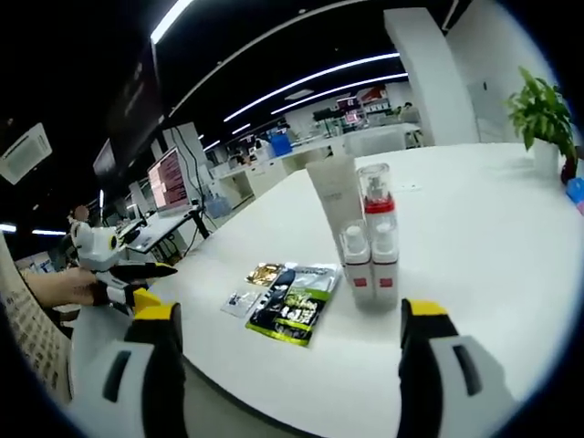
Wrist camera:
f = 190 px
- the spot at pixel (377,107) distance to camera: 4.87 metres.
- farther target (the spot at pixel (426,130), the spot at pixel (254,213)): The spot at pixel (426,130).
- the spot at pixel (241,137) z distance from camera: 5.34 metres.
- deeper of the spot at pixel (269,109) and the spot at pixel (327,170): The spot at pixel (269,109).
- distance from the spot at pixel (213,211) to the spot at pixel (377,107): 5.61 metres.
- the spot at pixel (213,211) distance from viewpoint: 3.62 metres.
